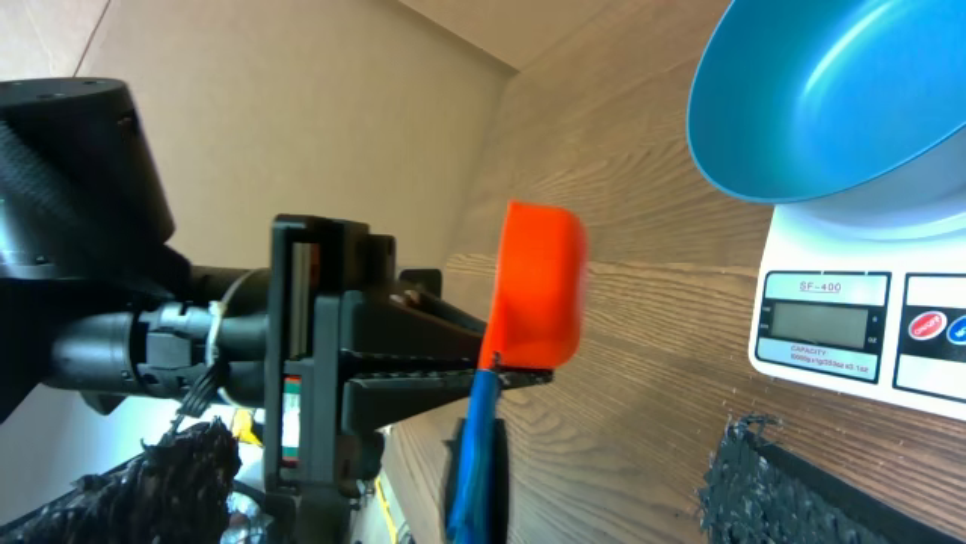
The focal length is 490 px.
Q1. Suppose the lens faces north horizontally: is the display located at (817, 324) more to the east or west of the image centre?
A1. east

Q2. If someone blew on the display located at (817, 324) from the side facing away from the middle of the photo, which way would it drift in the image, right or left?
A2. left

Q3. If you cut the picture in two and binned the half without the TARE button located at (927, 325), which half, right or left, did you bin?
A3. left

